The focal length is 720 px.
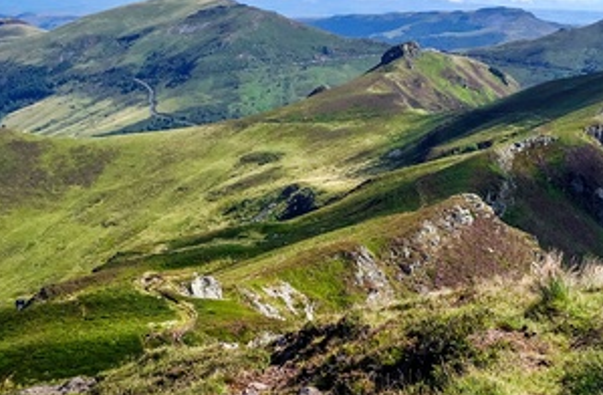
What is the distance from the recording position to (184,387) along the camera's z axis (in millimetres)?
25327

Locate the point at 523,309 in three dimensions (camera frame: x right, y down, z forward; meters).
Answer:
(7.15, 3.65, 22.21)

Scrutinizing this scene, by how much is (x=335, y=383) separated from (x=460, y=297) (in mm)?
7267

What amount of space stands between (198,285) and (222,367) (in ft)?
169

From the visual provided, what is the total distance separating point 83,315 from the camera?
247 feet

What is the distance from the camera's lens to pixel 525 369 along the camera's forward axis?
61.0ft

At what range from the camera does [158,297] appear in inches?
2987

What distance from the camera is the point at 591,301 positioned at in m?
22.3

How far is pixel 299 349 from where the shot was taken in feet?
87.2

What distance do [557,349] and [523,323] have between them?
1685 millimetres

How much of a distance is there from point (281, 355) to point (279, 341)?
2.80m

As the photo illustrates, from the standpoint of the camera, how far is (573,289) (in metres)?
23.4

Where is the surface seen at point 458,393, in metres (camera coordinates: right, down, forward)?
(4.00, 5.04, 17.49)

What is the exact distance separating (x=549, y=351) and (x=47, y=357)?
175 feet

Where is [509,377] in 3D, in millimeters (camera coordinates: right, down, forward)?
(5490, 4807, 18100)

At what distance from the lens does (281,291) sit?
7947cm

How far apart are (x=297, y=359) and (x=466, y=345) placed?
7.62 metres

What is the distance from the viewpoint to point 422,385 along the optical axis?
1862 centimetres
